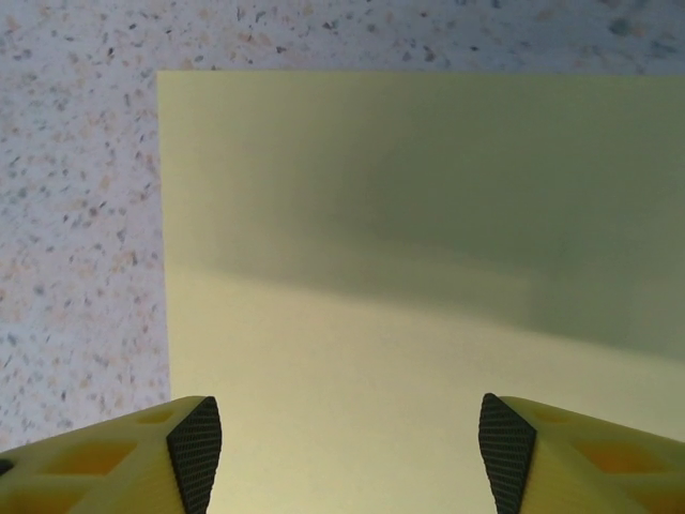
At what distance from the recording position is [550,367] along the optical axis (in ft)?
0.38

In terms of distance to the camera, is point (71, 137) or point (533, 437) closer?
point (533, 437)

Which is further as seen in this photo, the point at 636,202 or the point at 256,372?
the point at 256,372

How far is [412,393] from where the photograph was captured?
0.417 feet

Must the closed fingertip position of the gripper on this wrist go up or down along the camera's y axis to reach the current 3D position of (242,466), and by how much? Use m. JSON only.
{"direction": "down", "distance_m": 0.038}

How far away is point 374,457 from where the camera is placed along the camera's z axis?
0.443 feet

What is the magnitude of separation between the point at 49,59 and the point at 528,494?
0.566 ft

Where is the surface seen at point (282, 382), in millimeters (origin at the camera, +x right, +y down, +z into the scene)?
(-20, 40, 137)

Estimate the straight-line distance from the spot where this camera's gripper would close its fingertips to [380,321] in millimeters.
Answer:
37

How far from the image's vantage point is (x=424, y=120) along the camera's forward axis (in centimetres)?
11.0

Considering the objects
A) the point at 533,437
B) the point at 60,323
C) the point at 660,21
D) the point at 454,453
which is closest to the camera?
the point at 533,437

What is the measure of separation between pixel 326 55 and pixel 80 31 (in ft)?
0.26

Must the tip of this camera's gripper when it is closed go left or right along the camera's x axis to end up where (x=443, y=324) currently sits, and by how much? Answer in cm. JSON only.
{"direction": "right", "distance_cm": 2.7}

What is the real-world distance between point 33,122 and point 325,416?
0.447 ft

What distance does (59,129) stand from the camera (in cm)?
13.5

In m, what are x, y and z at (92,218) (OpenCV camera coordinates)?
(-0.085, -0.014, 0.140)

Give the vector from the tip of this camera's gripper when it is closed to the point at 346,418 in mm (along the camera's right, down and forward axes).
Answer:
(-1, 16, 41)

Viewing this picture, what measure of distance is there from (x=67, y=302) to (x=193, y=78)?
9.3cm

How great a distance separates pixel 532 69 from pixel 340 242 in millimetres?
66

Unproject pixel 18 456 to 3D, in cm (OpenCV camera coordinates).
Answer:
(-5.0, 3.0, 6.4)

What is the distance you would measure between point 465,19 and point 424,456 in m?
0.12

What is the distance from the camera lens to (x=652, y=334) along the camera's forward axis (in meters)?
0.11

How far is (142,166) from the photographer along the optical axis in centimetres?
13.2

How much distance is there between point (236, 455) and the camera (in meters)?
0.15

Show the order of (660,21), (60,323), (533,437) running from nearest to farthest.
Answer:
(533,437) < (660,21) < (60,323)

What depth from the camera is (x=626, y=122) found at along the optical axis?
100 mm

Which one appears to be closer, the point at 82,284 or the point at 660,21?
the point at 660,21
